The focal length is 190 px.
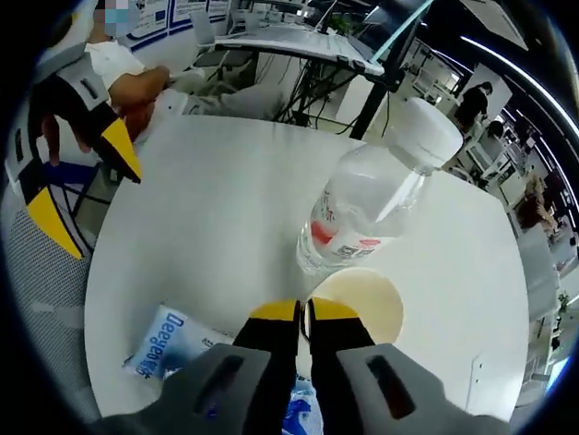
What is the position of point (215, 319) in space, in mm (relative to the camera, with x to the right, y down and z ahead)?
(-69, 93, 152)

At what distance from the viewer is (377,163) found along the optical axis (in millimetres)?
83

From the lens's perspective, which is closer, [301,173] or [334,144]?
[301,173]

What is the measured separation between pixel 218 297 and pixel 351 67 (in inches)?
12.76

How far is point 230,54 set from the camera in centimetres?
128.2

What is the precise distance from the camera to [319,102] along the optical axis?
68.57 inches

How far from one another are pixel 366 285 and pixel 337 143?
10.17 inches

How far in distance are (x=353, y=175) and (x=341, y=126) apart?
1886mm

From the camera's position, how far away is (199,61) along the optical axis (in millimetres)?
1211

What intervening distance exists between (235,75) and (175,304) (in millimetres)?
2112

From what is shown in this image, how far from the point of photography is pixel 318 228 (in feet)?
0.424

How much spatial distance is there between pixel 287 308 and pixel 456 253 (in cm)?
34.4

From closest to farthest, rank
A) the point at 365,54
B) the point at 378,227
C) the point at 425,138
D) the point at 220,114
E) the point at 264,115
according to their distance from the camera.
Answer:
the point at 425,138
the point at 378,227
the point at 365,54
the point at 220,114
the point at 264,115

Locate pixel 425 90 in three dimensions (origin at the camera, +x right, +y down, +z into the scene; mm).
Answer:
(2825, -2668, 2662)

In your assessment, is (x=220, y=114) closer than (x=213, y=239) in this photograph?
No

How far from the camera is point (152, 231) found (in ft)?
0.580

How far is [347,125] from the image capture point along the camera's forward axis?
1712mm

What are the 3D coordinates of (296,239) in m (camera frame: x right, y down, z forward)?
(0.007, 0.024, 0.210)

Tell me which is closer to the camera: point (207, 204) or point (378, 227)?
point (378, 227)

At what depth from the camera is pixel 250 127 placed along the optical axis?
0.288m

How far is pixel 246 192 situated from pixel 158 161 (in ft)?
0.477

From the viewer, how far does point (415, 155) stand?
0.214 ft

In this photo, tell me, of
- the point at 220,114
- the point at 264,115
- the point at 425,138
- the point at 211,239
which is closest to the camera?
the point at 425,138
